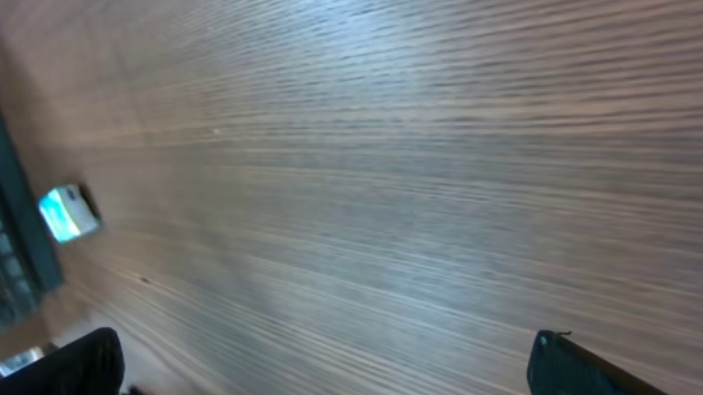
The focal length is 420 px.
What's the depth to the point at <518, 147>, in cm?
About 15.7 centimetres.
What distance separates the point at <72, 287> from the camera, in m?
About 0.589 metres.
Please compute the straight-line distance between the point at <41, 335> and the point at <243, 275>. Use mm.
About 776 millimetres.
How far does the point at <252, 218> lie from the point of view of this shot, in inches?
About 10.6 inches.
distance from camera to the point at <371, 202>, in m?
About 0.207 metres.
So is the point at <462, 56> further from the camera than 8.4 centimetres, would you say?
Yes.
